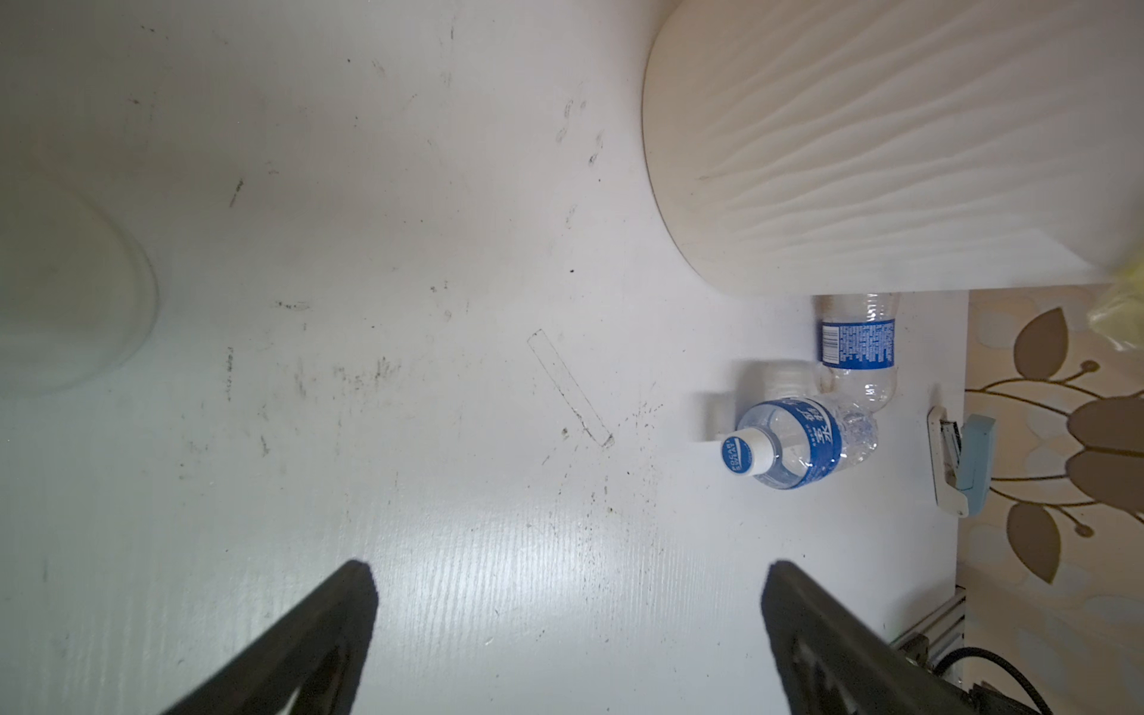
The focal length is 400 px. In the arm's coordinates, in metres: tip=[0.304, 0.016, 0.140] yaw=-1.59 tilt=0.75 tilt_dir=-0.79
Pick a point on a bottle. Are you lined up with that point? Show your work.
Bottle: at (800, 438)
Going straight down, the gripper lands at: (432, 474)
Gap right in the image ≈ 0.248 m
Gap up in the image ≈ 0.003 m
Image right, in the arm's axes = (cos(yaw), sin(yaw)) = (cos(-1.59), sin(-1.59)) = (-0.019, -1.000)
Image up, in the arm's axes = (-sin(yaw), cos(yaw)) = (1.000, -0.019)
Move = gap right × image right + gap up × image up = 0.248 × (-0.019, -1.000) + 0.003 × (1.000, -0.019) = (-0.002, -0.248) m
Target = tip + move = (0.304, 0.016) + (-0.002, -0.248) = (0.302, -0.232) m
Distance to move = √((-0.002)² + (-0.248)²) = 0.248 m
Lined up (within 0.02 m)? 0.248 ≥ 0.02, so no
